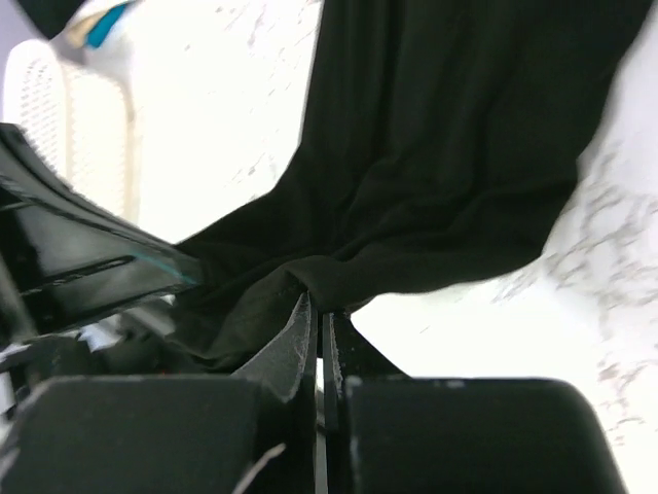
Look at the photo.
> Point (338,131) — depth?
27.6 centimeters
> What depth would a depth sensor at the camera report for point (507,257)?
21.4 centimeters
> depth of point (421,328)
26.1 centimeters
